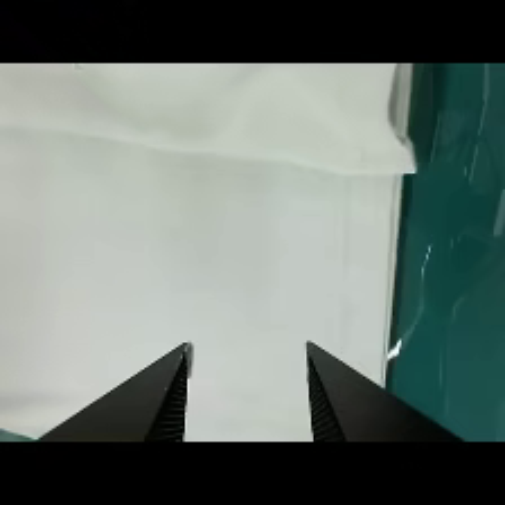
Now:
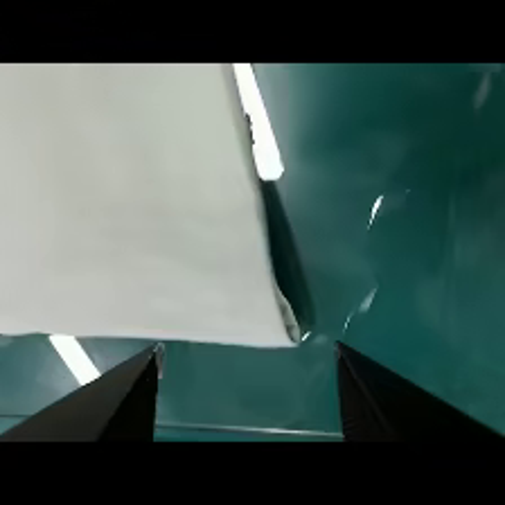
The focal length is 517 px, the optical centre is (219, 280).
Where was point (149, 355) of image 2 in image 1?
on the gripper
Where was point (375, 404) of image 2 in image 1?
on the gripper
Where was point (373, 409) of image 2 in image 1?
on the gripper
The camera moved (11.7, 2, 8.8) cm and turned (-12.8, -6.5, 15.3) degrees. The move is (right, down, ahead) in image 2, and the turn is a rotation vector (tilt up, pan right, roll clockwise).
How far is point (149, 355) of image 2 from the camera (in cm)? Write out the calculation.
Match in image 1: it moves with the camera, so can't triangulate
Depth ≈ 15.4 cm
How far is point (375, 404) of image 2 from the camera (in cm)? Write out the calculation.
Match in image 1: it moves with the camera, so can't triangulate
Depth ≈ 13.9 cm
